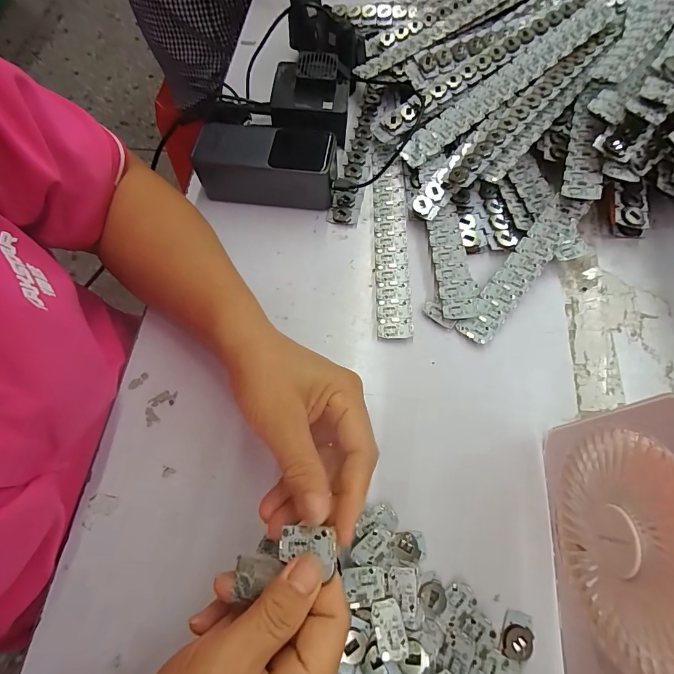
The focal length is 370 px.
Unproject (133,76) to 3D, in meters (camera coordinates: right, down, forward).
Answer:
(-0.943, -1.212, 1.725)

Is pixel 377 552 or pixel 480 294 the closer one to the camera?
pixel 377 552

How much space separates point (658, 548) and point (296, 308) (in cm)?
28.1

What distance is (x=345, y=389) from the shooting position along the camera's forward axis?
0.219 meters

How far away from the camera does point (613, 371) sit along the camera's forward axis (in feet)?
0.994

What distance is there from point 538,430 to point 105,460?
13.16 inches

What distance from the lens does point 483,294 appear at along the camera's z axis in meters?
0.321

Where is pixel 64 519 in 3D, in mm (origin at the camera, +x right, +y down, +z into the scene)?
(-186, 124, 253)

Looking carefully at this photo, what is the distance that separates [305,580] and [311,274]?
24.2 cm

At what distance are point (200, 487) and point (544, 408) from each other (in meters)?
0.269

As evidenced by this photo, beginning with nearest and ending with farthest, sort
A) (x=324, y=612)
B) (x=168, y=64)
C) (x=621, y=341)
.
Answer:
(x=324, y=612) → (x=621, y=341) → (x=168, y=64)

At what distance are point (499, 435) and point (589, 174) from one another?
0.239 m

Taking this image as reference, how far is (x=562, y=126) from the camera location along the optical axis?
1.173 ft

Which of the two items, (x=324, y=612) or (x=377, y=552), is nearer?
(x=324, y=612)

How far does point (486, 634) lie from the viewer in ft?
0.749

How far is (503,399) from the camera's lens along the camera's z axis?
29.3 cm

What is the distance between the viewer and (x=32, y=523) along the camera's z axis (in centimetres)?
21.7

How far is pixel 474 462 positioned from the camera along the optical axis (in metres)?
0.281

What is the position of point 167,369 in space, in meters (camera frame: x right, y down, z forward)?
(-0.142, 0.027, 0.313)

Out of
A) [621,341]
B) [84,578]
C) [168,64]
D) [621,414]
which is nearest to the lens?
[621,414]

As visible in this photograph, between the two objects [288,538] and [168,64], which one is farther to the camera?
[168,64]

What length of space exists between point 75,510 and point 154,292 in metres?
0.169

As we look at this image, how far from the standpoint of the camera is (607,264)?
1.117ft
